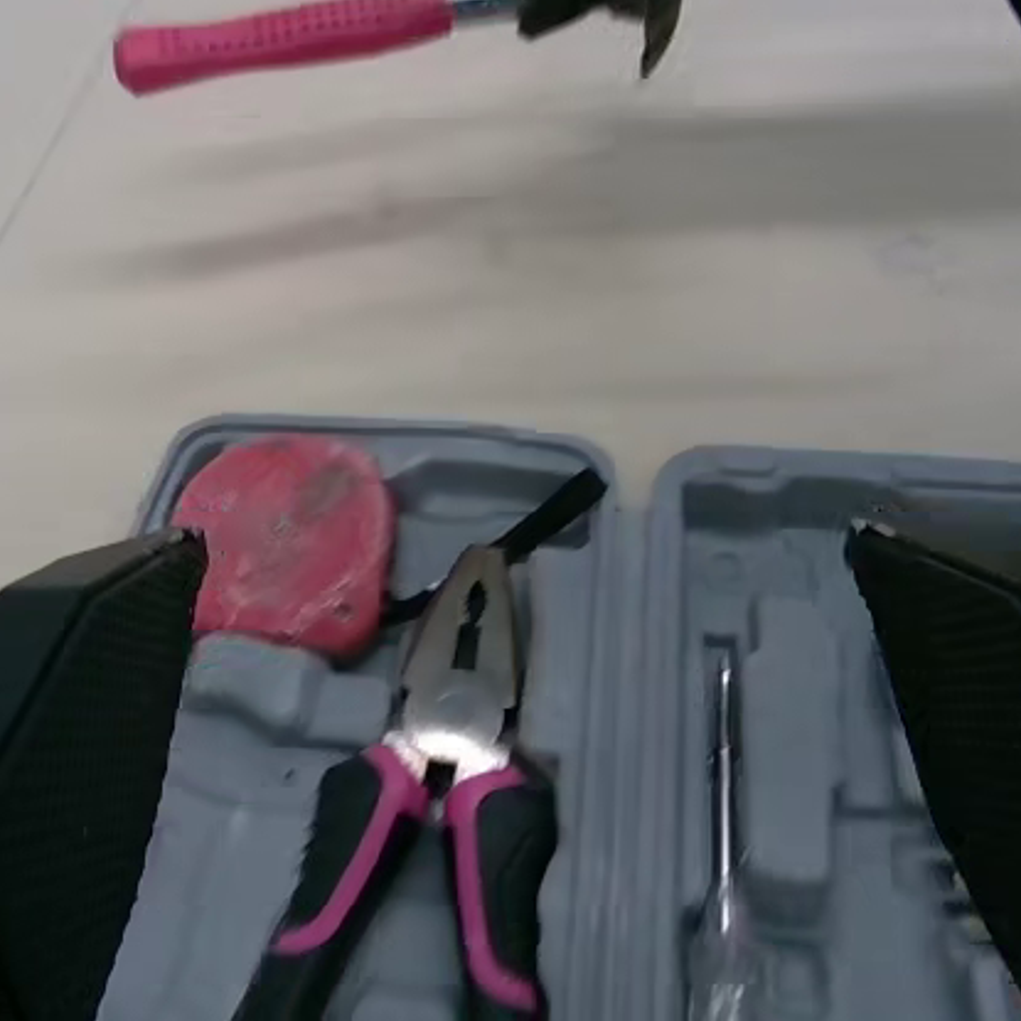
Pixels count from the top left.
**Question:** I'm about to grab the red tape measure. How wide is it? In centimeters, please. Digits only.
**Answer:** 5.7

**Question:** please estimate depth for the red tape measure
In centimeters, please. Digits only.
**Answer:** 23.2

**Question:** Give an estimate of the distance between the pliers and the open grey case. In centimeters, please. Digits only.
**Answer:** 7.6

